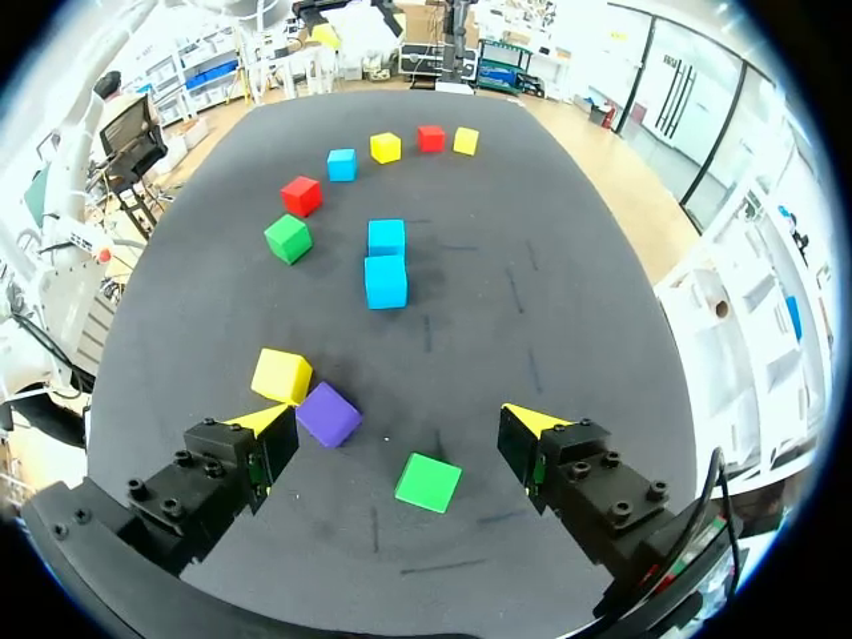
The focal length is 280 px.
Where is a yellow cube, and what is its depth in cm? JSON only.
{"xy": [386, 147], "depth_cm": 31.5}
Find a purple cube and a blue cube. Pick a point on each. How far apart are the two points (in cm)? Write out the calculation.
Purple cube: pixel (329, 418), depth ≈ 15.3 cm
Blue cube: pixel (386, 280), depth ≈ 20.3 cm
Difference in the image plane ≈ 9.1 cm
Depth difference = 20.3 − 15.3 = 5.0 cm
Straight-line distance = √(difference in the image plane² + depth difference²) = √(9.1² + 5.0²) = 10.4 cm
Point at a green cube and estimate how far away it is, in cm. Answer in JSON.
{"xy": [427, 482], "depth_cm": 13.7}
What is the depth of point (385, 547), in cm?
13.6
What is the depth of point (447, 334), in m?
0.217
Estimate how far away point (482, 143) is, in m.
0.382
